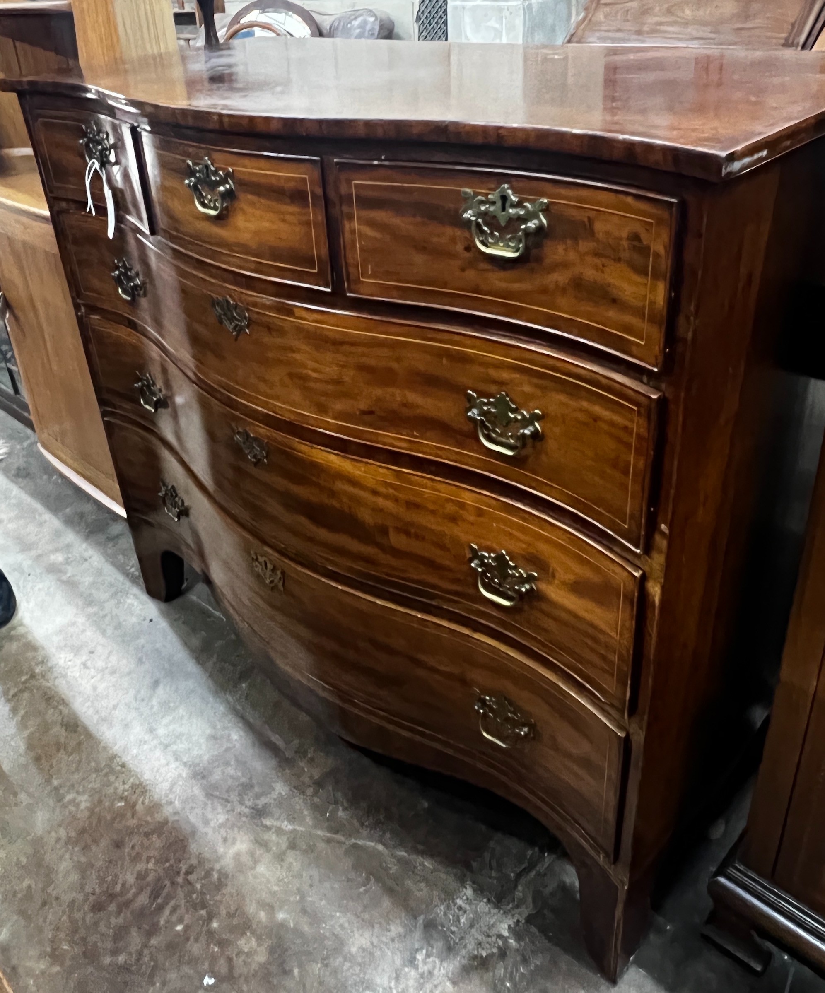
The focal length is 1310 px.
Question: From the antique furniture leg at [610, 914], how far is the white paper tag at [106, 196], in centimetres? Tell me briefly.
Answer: It's about 107 cm.

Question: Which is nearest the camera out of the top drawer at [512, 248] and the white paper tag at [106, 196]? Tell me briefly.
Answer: The closer one is the top drawer.

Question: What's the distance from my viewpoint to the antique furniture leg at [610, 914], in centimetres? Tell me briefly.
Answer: Depth: 150 cm.

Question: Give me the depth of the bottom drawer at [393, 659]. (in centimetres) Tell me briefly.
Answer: That's 158 cm.

